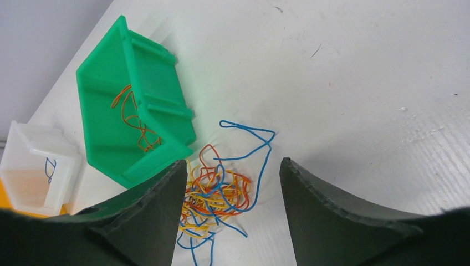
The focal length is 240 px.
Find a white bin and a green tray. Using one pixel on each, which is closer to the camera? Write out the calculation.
White bin: pixel (38, 192), depth ≈ 46.7 cm
Green tray: pixel (128, 60), depth ≈ 26.4 cm
Compare the depths: 26.4 < 46.7
Answer: green tray
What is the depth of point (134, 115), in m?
0.368
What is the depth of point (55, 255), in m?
0.045
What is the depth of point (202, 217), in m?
0.285
